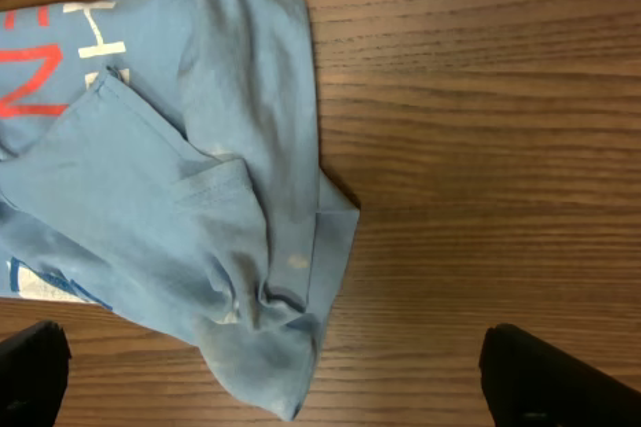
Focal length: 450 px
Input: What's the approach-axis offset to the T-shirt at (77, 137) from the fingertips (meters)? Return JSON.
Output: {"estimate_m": 0.164}
